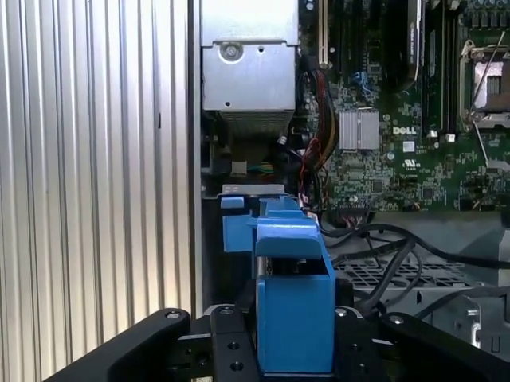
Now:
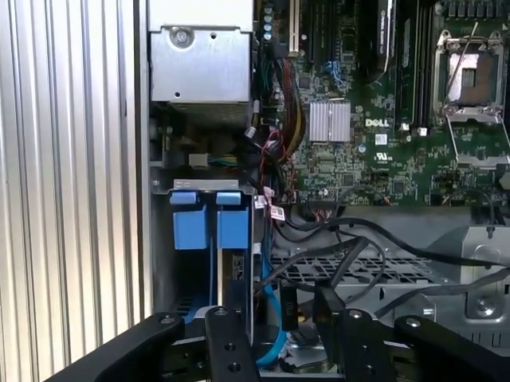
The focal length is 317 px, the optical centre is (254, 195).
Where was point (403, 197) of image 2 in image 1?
[432, 203]
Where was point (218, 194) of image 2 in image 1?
[262, 199]
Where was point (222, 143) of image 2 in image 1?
[256, 152]
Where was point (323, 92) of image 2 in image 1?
[351, 102]
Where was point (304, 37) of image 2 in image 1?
[332, 50]
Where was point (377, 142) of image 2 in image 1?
[405, 149]
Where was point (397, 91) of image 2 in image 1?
[423, 99]
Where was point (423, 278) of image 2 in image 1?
[459, 282]
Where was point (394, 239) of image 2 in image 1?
[425, 245]
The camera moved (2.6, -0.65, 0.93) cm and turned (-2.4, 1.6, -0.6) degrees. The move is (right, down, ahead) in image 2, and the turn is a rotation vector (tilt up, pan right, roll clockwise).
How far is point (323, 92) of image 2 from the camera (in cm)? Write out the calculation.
Same point in image 1: (351, 102)
Lens distortion: small
With the camera's turn undone = (351, 102) rotated by (2.4, -1.6, 0.6) degrees = (344, 89)
Parallax in x = 344 − 323 = 21 px
Pixels from centre = 344 − 254 = 90 px
Depth = (focal length × move right − pixels from centre × move ahead) ÷ parallax = (317 × 2.6 − 90 × 0.93) ÷ 21 = (824.2 − 83.7) ÷ 21 = 740.5 ÷ 21 = 35.3 cm
